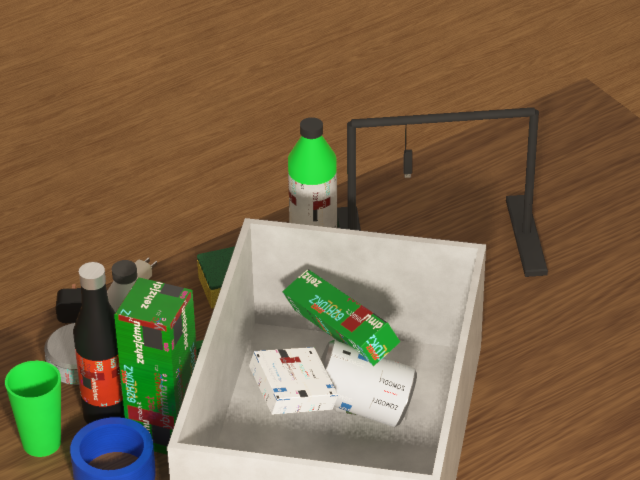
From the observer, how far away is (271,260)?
2610 millimetres

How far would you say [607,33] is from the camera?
4501 millimetres

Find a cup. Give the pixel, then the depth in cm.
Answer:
[36,405], 244.5 cm

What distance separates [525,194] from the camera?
9.052 ft

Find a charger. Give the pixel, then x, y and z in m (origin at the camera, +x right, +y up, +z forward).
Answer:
[68, 304], at (-0.322, -0.083, 2.672)

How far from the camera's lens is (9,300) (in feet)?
12.681

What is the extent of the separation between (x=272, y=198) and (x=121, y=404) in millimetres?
1586

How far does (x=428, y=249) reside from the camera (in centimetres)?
255.0

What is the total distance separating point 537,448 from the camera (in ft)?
8.241

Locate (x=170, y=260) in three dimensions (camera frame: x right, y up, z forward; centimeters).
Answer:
(-19.9, -2.7, 278.7)

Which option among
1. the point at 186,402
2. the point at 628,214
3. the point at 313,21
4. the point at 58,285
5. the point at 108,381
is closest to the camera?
the point at 186,402

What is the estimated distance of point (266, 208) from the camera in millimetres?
4061

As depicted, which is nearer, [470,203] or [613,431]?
[613,431]

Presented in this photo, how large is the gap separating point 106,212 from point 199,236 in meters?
0.199

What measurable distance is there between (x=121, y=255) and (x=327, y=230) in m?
1.447

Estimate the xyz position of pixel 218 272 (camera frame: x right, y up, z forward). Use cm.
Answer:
(-13.2, -4.2, 270.6)

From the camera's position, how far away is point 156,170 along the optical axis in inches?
163.66

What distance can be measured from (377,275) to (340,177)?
5.080 feet

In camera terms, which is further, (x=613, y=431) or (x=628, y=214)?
(x=628, y=214)
